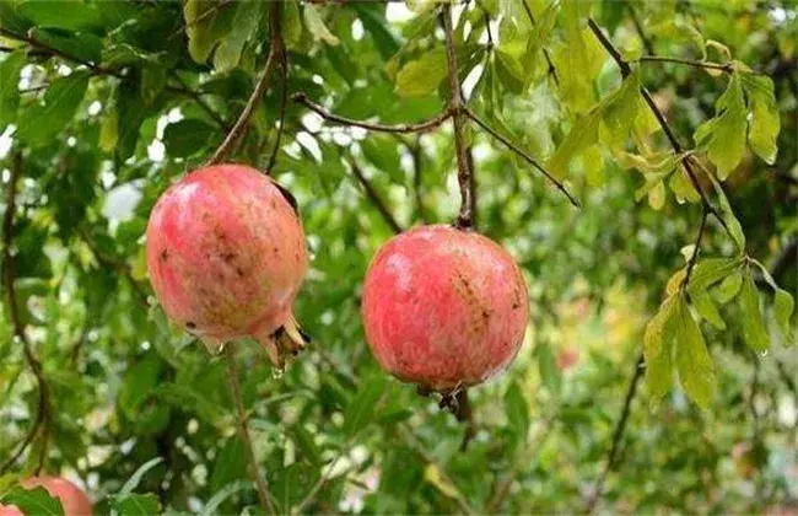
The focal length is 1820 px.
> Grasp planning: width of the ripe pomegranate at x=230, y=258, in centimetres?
Approximately 9.4cm.
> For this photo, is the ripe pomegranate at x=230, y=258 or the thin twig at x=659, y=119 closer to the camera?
The ripe pomegranate is closer to the camera.
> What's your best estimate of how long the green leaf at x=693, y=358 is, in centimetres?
It measures roughly 6.2cm.
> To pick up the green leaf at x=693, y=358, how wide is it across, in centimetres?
I'd say 1.7cm.
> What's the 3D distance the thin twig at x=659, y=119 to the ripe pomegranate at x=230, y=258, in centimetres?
I'd say 27.8cm.
